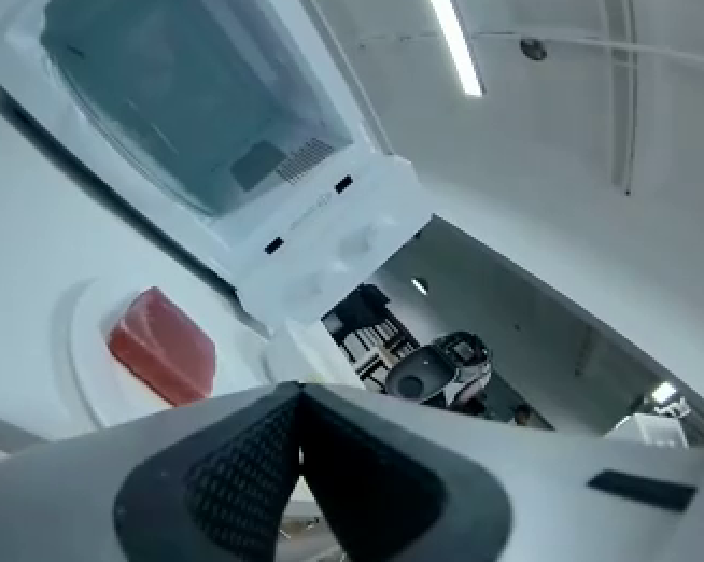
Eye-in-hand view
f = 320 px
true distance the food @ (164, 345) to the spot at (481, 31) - 389 centimetres.
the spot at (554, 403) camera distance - 417 centimetres.
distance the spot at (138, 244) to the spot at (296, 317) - 19 centimetres.
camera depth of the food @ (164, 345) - 15 centimetres.
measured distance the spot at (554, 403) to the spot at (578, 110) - 365 centimetres.
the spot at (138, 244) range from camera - 25 centimetres.
